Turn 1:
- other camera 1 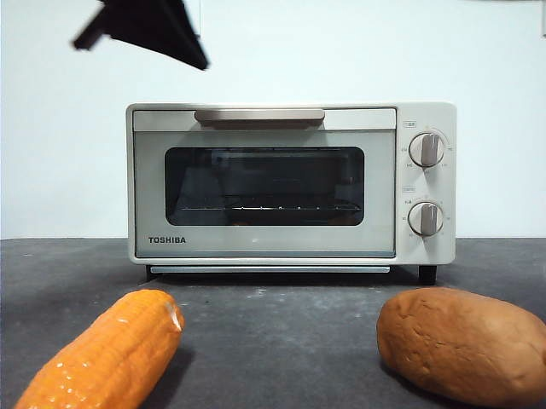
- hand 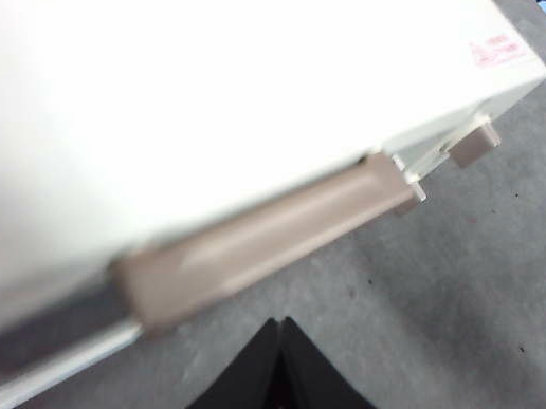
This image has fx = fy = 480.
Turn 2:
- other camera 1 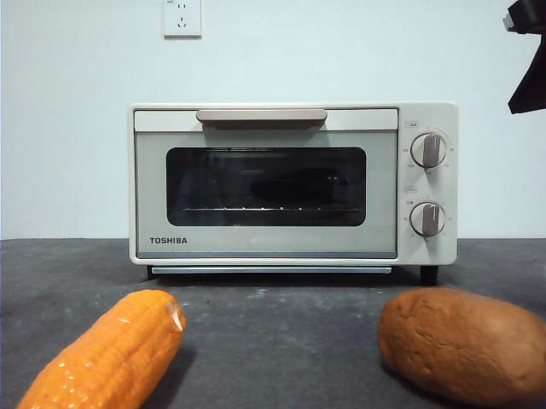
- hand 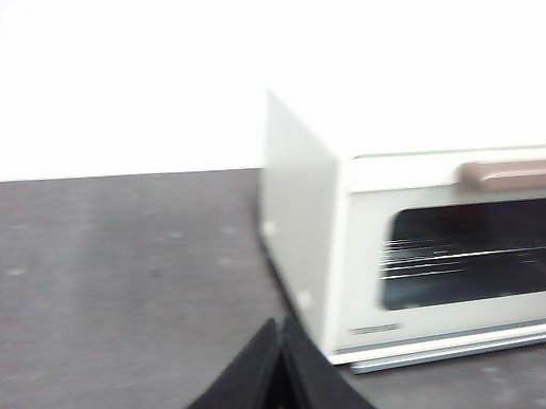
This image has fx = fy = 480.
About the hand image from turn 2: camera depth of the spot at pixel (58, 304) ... 467mm
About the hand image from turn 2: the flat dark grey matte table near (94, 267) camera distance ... 526mm
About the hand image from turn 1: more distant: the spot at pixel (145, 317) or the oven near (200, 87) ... the oven near (200, 87)
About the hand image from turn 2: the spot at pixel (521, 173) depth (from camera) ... 292mm
